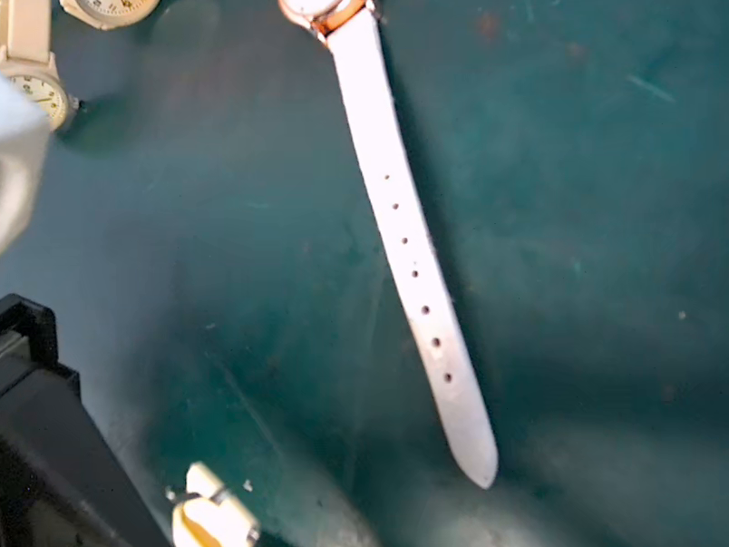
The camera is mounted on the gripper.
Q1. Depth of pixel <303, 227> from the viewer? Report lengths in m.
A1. 0.163 m.

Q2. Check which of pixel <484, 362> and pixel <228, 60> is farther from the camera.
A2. Pixel <228, 60>.

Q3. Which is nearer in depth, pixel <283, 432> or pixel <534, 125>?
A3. Pixel <534, 125>.

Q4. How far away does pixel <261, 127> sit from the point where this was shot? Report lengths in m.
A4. 0.175 m.

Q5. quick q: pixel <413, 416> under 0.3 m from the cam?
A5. Yes.

